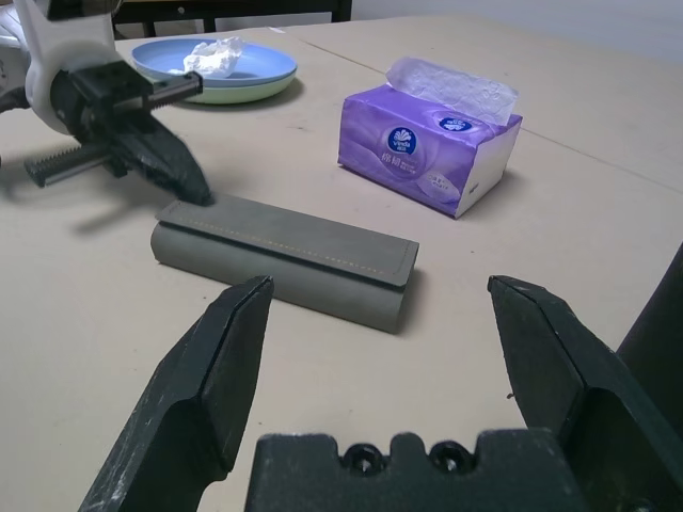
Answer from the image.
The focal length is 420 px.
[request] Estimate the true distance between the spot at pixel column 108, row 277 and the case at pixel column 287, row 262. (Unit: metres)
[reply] about 0.105 m
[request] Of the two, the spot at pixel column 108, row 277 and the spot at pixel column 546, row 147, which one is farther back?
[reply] the spot at pixel column 546, row 147
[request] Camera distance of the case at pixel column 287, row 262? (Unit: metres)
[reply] about 0.238 m
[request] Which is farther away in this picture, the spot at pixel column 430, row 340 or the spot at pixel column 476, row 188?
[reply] the spot at pixel column 476, row 188
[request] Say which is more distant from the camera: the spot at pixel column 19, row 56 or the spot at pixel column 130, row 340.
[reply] the spot at pixel column 19, row 56
